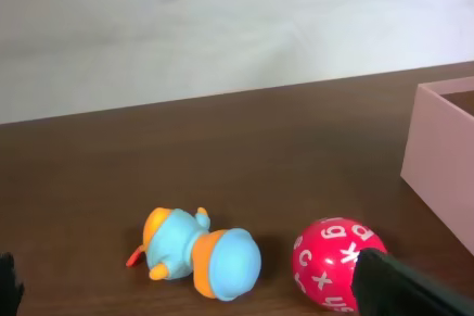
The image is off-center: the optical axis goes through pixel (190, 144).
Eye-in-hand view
Could you estimate the x, y, z coordinates of the red ball relative to the camera? I'd like them in centimeters, and the axes are x right, y up, z forward.
Answer:
9.3, -6.6, 23.2
